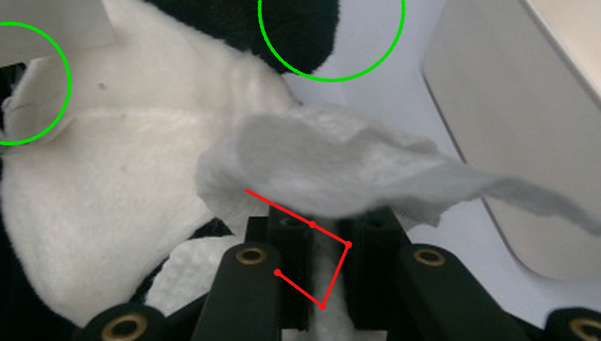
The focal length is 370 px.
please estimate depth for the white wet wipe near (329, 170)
About 10.4 cm.
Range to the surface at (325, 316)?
About 7.9 cm.
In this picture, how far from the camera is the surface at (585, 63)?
About 39.5 cm.
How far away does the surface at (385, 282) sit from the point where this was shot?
About 7.6 cm.
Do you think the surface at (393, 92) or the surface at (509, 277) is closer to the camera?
The surface at (509, 277).
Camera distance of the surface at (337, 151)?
About 10.4 cm.
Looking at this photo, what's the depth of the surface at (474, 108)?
About 31.2 cm.
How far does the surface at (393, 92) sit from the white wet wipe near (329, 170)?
About 30.1 cm.
